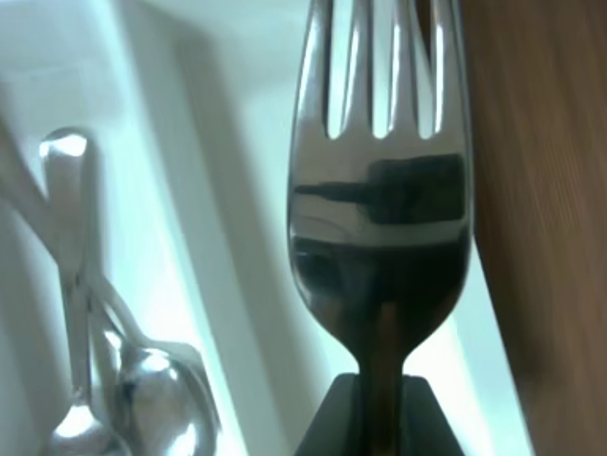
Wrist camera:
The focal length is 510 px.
[request] What distance is there between the point at (73, 433) and the point at (347, 239), in inches? Digits only.
[reply] 8.4
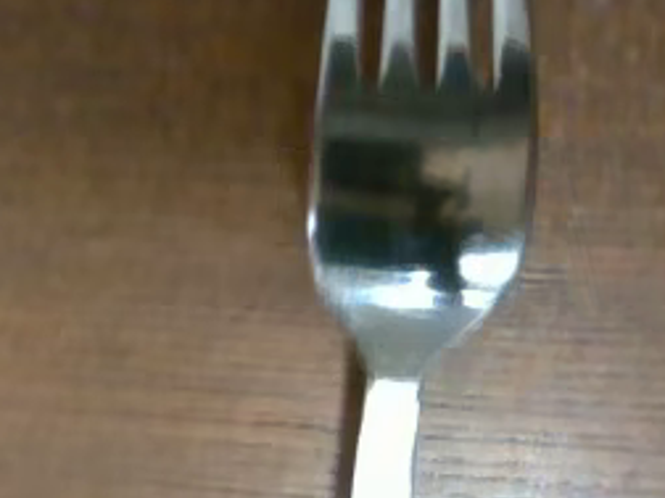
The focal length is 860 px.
[request] What distance is there between the point at (505, 154) and the point at (529, 259), in inches? Digits only.
[reply] 0.9
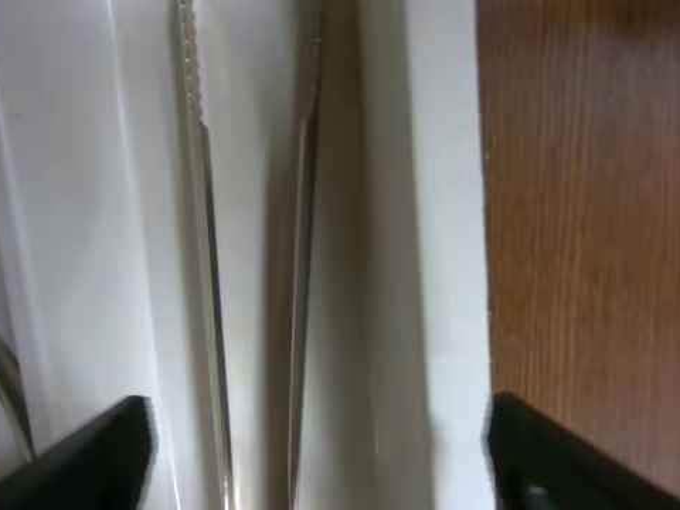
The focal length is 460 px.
[request] What distance is there between the point at (228, 125) and the point at (412, 421), in inches? Digits only.
[reply] 4.2
